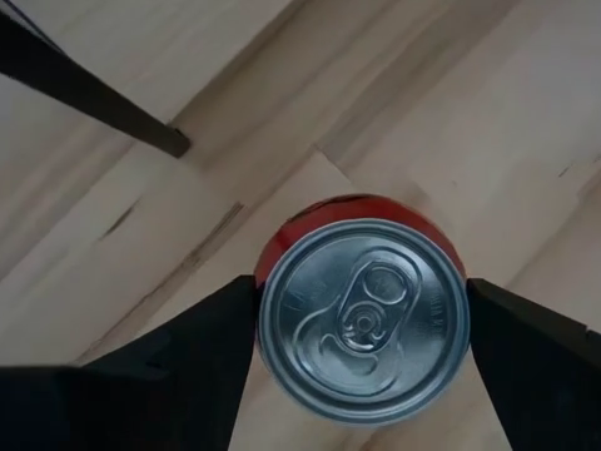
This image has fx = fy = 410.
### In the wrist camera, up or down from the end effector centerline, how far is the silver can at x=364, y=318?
down 0.1 cm

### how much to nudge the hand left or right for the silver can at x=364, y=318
left 0.2 cm

